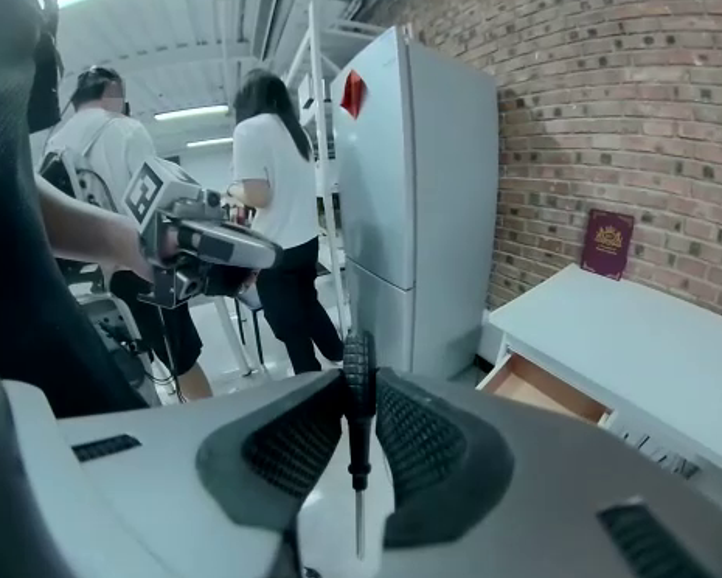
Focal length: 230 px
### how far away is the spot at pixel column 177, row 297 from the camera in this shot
I'd say 24.5 cm.

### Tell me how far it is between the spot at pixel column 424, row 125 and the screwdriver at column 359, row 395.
Roughly 75.9 cm.

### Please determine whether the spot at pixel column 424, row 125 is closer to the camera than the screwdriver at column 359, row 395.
No.

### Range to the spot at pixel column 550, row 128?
Roughly 62.4 cm.

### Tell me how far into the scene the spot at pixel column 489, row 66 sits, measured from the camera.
Close to 69.1 cm.

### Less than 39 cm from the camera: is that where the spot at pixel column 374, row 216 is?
No.

